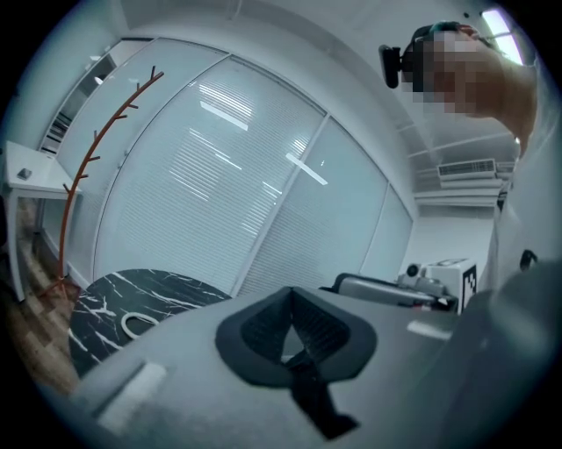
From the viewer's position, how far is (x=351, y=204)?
1275 mm

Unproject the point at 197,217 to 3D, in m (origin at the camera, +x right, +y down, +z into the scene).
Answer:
(-0.568, -0.043, 0.775)

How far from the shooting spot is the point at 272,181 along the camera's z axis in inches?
38.35

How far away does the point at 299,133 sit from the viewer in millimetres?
1032

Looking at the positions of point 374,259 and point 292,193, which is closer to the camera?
point 292,193

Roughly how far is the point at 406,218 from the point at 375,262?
107.6 centimetres

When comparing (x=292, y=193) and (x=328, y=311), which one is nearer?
(x=328, y=311)

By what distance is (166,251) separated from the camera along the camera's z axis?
699 millimetres

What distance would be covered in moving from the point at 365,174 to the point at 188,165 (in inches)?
66.84

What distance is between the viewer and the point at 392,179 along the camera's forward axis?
1533 millimetres

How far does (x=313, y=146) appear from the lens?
1082mm

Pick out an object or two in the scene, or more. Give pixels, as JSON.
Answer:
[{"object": "red coat rack", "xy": [92, 149]}, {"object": "table", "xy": [105, 295]}]

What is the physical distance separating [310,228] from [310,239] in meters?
0.099

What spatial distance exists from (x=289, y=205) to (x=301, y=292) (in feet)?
3.133

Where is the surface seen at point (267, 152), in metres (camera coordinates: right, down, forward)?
(-0.128, -0.552, 0.942)

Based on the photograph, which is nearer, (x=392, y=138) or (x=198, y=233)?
(x=198, y=233)

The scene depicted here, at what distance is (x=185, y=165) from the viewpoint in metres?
0.722

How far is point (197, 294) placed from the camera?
25.67 inches
